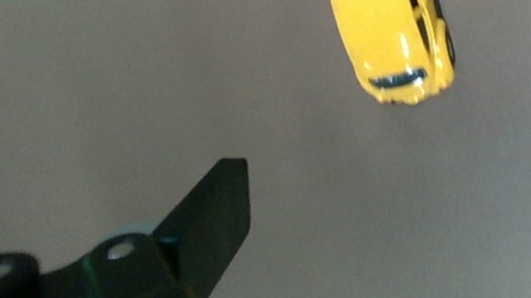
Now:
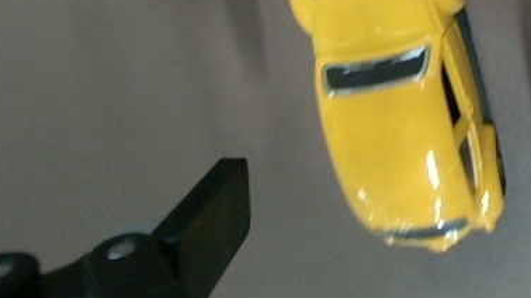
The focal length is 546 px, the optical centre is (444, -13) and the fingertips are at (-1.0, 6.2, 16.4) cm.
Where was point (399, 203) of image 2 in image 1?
[383, 55]
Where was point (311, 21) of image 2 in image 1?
out of view
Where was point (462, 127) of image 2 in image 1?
[419, 10]
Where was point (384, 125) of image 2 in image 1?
[370, 6]
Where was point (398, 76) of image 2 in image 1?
out of view
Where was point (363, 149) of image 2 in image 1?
[358, 21]
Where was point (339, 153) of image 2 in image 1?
[343, 26]
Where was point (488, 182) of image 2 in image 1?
[440, 54]
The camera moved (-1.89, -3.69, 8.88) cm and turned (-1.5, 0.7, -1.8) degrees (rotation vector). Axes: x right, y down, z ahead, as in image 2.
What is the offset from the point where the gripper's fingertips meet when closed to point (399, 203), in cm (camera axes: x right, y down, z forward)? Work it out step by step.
In image 1: (383, 55)
Lens distortion: small
With the camera's turn undone = (383, 55) rotated by (1.5, -0.7, 1.8) degrees = (375, 39)
Shift in y = 39 − 203 = -164 px
Pixels from centre = 39 − (-13) = 52 px
Depth = (focal length × move down − pixels from centre × move ahead) / shift = (546 × (-3.69) − 52 × 8.88) / (-164) = (-2014.74 − 461.76) / (-164) = -2476.5 / (-164) = 15.1 cm
Right of the camera = (x − centre x) × depth / focal length = (399 − 444) × 15.1 / 546 = -1.2 cm
Down from the camera = (y − centre y) × depth / focal length = (203 − (-13)) × 15.1 / 546 = 6.0 cm
From the fingertips = (right, down, depth) − fingertips = (-1.2, 6.0, 15.1) − (-1.0, 6.2, 16.4) = (-0.2, -0.2, -1.3) cm
Would the fingertips close on that exact spot? yes
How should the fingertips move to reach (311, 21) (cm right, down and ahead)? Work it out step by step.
In image 1: out of view, so can't triangulate
Estimated depth ≈ 15.3 cm
Right of the camera = (x − centre x) × depth / focal length = (311 − 444) × 15.3 / 546 = -3.7 cm
Down from the camera = (y − centre y) × depth / focal length = (21 − (-13)) × 15.3 / 546 = 1.0 cm
From the fingertips = (right, down, depth) − fingertips = (-3.7, 1.0, 15.3) − (-1.0, 6.2, 16.4) = (-2.7, -5.2, -1.1) cm
Would the fingertips close on that exact spot? no
